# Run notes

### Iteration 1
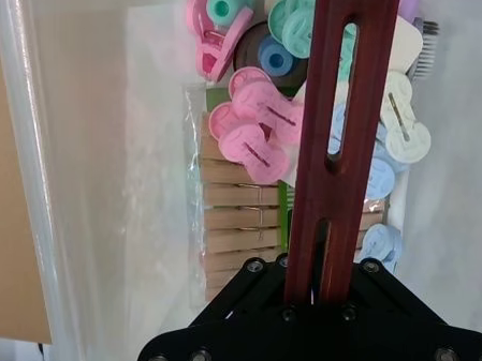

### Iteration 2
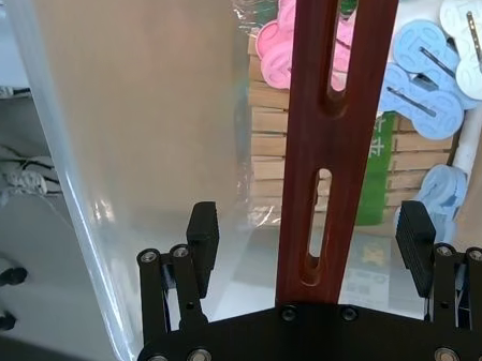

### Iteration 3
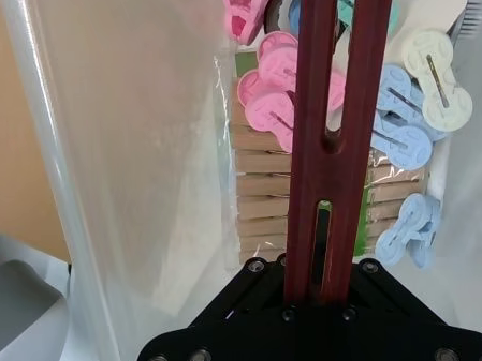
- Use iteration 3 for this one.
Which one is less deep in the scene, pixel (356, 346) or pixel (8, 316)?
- pixel (356, 346)
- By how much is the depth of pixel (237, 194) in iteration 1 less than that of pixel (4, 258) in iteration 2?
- 121.8 cm
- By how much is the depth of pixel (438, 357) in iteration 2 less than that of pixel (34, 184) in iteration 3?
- 34.8 cm
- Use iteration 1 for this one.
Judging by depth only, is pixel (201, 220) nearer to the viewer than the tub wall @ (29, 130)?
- no
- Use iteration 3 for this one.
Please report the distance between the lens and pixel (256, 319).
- 12.3 cm
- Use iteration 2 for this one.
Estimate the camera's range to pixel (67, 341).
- 165.3 cm
